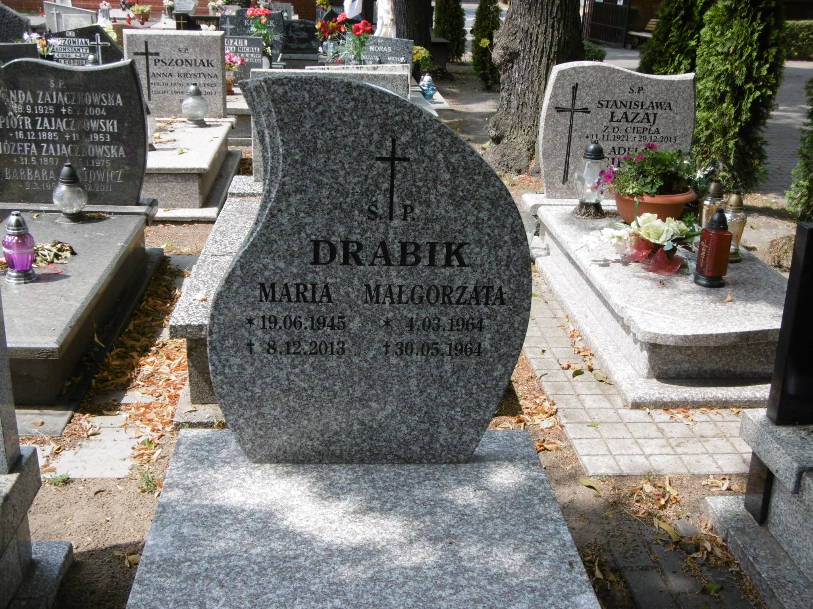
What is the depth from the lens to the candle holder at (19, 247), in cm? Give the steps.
Edge pixels: (15, 211), (22, 283)
Physical size across the view: about 25.9 cm
Size in pixels = sqrt((22 - 15)^2 + (283 - 211)^2) = 72 px
Focal length: about 1010 px
Depth = focal length * physical size / size in pixels = 1010 * 25.9 / 72 = 363.3 cm
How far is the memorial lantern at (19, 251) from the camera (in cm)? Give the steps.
Edge pixels: (15, 211), (21, 283)
Physical size across the view: about 25.8 cm
Size in pixels = sqrt((21 - 15)^2 + (283 - 211)^2) = 72 px
Depth = focal length * physical size / size in pixels = 1010 * 25.8 / 72 = 361.9 cm
